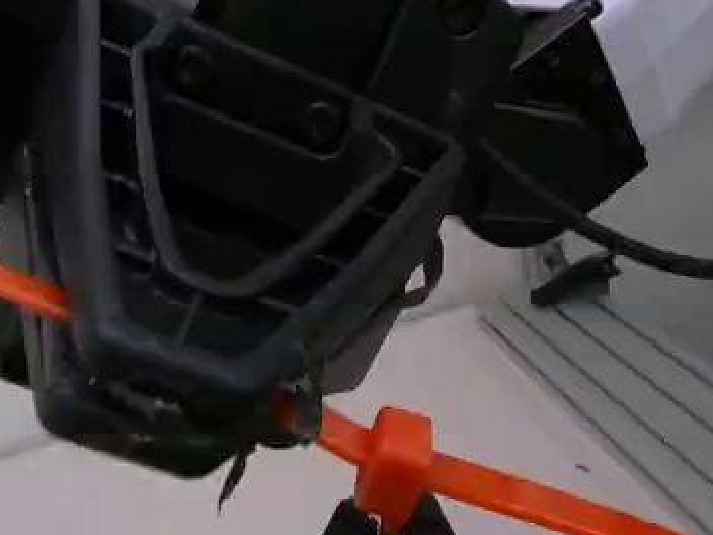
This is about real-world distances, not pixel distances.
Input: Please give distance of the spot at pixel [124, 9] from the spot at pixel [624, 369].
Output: 690 mm
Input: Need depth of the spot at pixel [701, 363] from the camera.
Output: 713 mm
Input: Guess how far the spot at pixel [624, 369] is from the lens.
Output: 731 mm
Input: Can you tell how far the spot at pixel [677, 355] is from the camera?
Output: 730 mm
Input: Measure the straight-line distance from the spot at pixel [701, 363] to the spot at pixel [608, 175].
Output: 534 mm
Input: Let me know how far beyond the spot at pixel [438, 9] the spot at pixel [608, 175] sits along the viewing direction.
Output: 115 mm
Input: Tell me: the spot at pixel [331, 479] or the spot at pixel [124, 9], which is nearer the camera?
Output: The spot at pixel [124, 9]
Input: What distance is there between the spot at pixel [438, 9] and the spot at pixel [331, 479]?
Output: 638 mm
